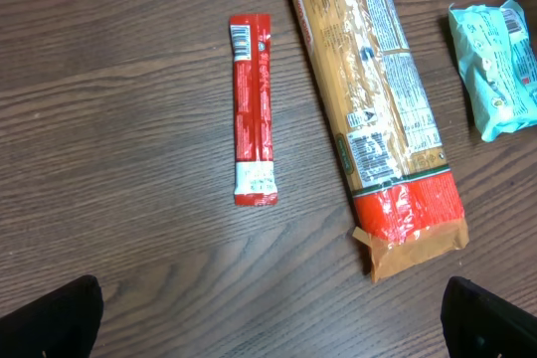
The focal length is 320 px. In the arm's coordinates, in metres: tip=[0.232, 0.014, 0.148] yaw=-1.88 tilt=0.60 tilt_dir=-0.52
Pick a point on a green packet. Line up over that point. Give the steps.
Green packet: at (499, 70)
Where the gripper would land: (236, 248)
Error right in the image ≈ 0.217 m
Error up in the image ≈ 0.150 m
Image right, in the arm's axes = (cos(yaw), sin(yaw)) = (cos(-1.88), sin(-1.88)) = (-0.304, -0.953)
Image up, in the arm's axes = (-sin(yaw), cos(yaw)) = (0.953, -0.304)
Move = error right * image right + error up * image up = 0.217 * (-0.304, -0.953) + 0.150 * (0.953, -0.304) = (0.077, -0.252) m
Target = tip + move = (0.232, 0.014) + (0.077, -0.252) = (0.309, -0.238) m
Length of the move = sqrt(0.077^2 + (-0.252)^2) = 0.264 m
Lined up before moving (within 0.02 m)? 0.264 >= 0.02, so no
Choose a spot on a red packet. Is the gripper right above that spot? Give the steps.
Red packet: at (257, 190)
Where the gripper would land: (236, 248)
Error right in the image ≈ 0.014 m
Error up in the image ≈ 0.044 m
Image right, in the arm's axes = (cos(yaw), sin(yaw)) = (cos(-1.88), sin(-1.88)) = (-0.304, -0.953)
Image up, in the arm's axes = (-sin(yaw), cos(yaw)) = (0.953, -0.304)
Move = error right * image right + error up * image up = 0.014 * (-0.304, -0.953) + 0.044 * (0.953, -0.304) = (0.038, -0.027) m
Target = tip + move = (0.232, 0.014) + (0.038, -0.027) = (0.270, -0.013) m
Length of the move = sqrt(0.038^2 + (-0.027)^2) = 0.047 m
Lined up (within 0.02 m)? 0.047 >= 0.02, so no
